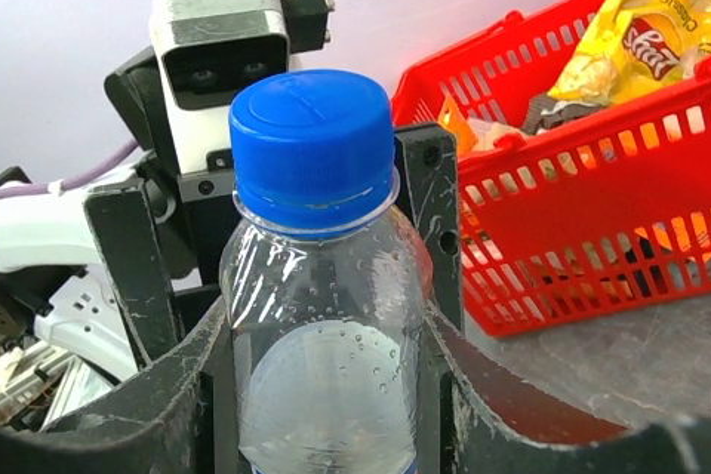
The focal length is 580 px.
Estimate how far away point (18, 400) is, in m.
1.30
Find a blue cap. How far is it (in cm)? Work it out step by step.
Pixel: (311, 129)
Opposite edges: (232, 156), (393, 143)
Size in pixels = sqrt((393 - 232)**2 + (156 - 143)**2) = 162 px
True size ~ 3.0 cm
Distance = focal length * true size / size in pixels = 580 * 3.0 / 162 = 10.7 cm
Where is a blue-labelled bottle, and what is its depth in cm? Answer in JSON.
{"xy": [325, 265], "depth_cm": 11.5}
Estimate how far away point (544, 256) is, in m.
0.54
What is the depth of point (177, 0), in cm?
18.7
